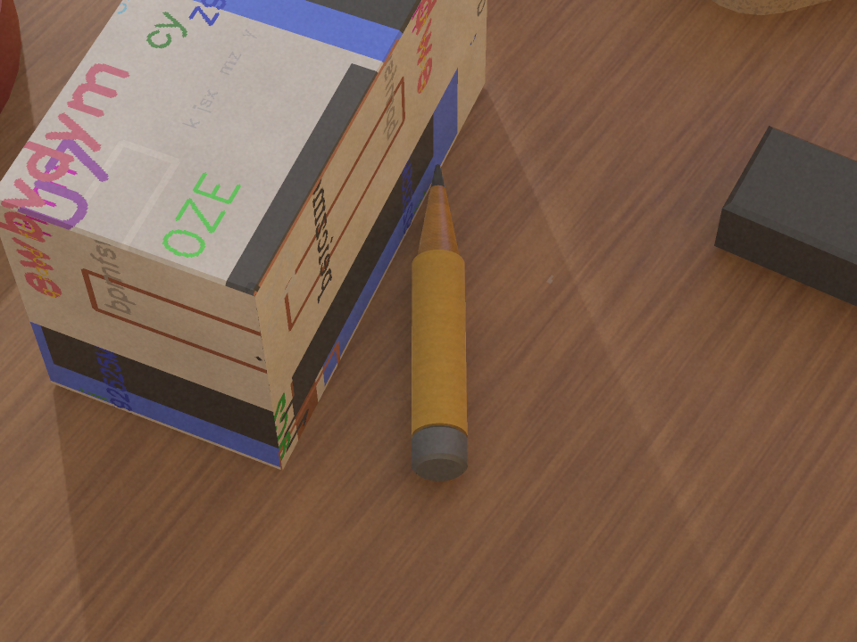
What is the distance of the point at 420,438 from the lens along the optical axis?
0.436m

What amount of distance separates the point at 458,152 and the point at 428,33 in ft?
0.205

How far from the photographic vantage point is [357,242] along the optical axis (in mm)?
439

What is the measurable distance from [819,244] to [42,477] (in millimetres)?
194

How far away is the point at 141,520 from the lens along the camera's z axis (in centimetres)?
43.8

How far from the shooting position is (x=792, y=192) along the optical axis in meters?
0.463

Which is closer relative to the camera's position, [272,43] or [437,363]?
[272,43]

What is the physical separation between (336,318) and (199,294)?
61 mm

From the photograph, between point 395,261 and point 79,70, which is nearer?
point 79,70

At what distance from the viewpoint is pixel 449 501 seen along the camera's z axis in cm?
44.0

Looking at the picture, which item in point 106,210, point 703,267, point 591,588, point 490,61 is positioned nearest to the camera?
point 106,210

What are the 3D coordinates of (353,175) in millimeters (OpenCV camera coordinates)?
(-17, -32, 417)

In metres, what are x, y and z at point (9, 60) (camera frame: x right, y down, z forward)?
(-0.112, -0.070, 0.502)

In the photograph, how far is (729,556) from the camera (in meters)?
0.432

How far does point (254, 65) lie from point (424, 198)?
0.283 feet

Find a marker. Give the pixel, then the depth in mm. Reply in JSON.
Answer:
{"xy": [438, 346], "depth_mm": 447}

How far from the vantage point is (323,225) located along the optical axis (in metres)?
0.408

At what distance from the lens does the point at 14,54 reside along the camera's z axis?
506 millimetres
